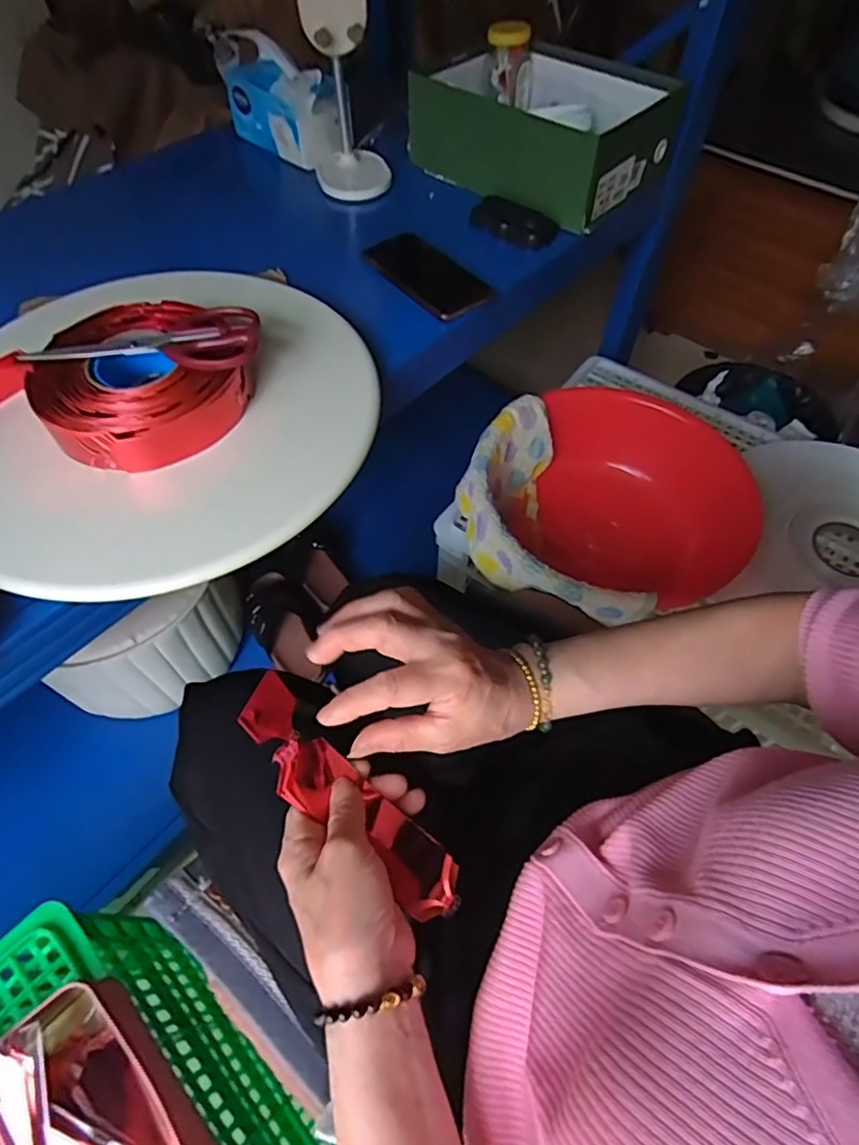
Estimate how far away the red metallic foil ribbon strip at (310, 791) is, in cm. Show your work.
Edges: (247, 701), (448, 914)
Physical size across the line of sight ≈ 16.9 cm
Apparent size = sqrt((448 - 247)^2 + (914 - 701)^2) = 293 px
Focal length ≈ 590 px
Depth = focal length * physical size / apparent size = 590 * 16.9 / 293 = 34.0 cm
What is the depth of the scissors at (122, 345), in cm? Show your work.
Edges: (16, 354), (257, 336)
Physical size across the line of sight ≈ 21.4 cm
Apparent size = sqrt((257 - 16)^2 + (354 - 336)^2) = 242 px
Depth = focal length * physical size / apparent size = 590 * 21.4 / 242 = 52.2 cm
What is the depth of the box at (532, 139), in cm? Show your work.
Edges: (408, 77), (668, 154)
Physical size across the line of sight ≈ 36.9 cm
Apparent size = sqrt((668 - 408)^2 + (154 - 77)^2) = 271 px
Depth = focal length * physical size / apparent size = 590 * 36.9 / 271 = 80.3 cm
